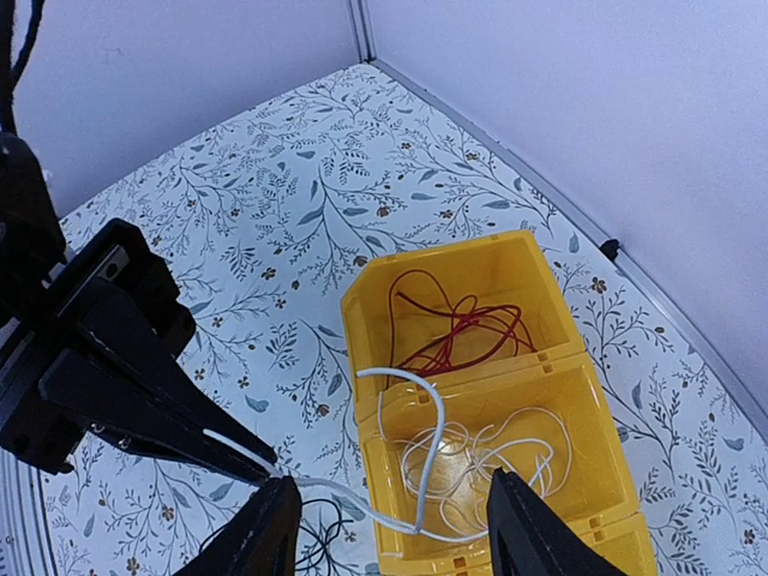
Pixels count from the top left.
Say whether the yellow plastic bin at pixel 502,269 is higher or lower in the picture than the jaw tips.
higher
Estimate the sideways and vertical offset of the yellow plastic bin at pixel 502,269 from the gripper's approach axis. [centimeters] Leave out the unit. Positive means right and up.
[10.3, -5.0]
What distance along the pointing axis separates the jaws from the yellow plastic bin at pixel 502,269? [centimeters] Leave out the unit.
26.3
